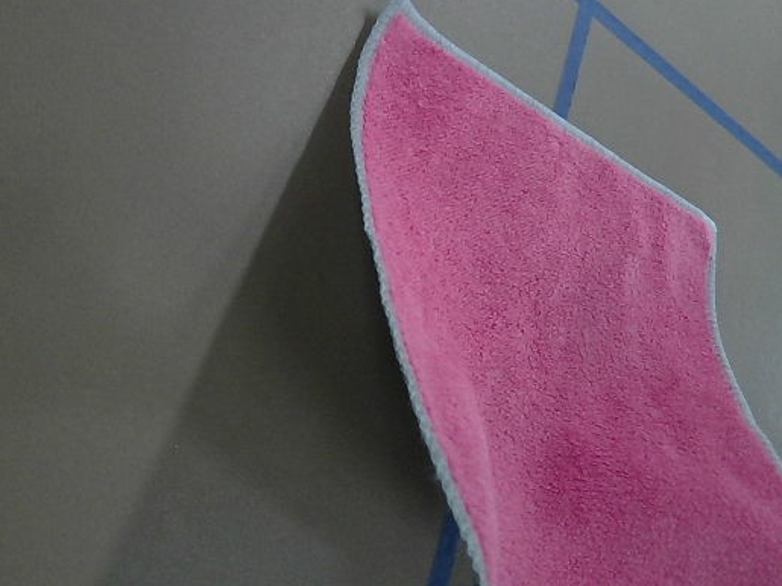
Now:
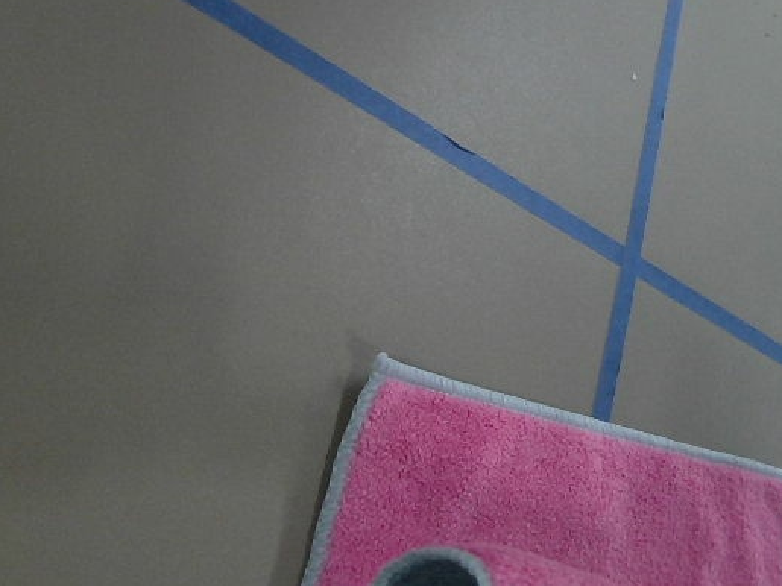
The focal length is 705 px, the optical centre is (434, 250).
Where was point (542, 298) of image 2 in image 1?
[514, 15]
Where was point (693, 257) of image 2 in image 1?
[639, 9]
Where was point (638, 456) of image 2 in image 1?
[589, 155]
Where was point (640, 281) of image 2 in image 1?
[594, 20]
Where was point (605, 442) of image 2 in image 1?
[564, 134]
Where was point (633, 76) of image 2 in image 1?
out of view
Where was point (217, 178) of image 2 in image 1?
out of view
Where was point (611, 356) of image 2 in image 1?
[568, 74]
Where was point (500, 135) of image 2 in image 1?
out of view
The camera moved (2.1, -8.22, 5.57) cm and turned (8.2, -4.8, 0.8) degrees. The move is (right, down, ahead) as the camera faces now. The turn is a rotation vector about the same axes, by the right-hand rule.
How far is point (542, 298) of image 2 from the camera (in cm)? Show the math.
In image 1: (514, 15)
Lens distortion: small
With the camera's turn undone = (514, 15) rotated by (-8.2, 4.8, -0.8) degrees = (568, 119)
Disparity in y = 119 - 298 = -179 px
Pixels from centre = 119 - 250 = -131 px
Depth = (focal length * move down - pixels from centre * move ahead) / disparity = (705 * (-8.22) - (-131) * 5.57) / (-179) = (-5795.1 - (-729.67)) / (-179) = -5065.43 / (-179) = 28.3 cm
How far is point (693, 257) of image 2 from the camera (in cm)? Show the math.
In image 1: (639, 9)
Lens distortion: small
With the camera's turn undone = (639, 9) rotated by (-8.2, 4.8, -0.8) degrees = (693, 109)
Disparity in y = 109 - 257 = -148 px
Pixels from centre = 109 - 250 = -141 px
Depth = (focal length * move down - pixels from centre * move ahead) / disparity = (705 * (-8.22) - (-141) * 5.57) / (-148) = (-5795.1 - (-785.37)) / (-148) = -5009.73 / (-148) = 33.8 cm
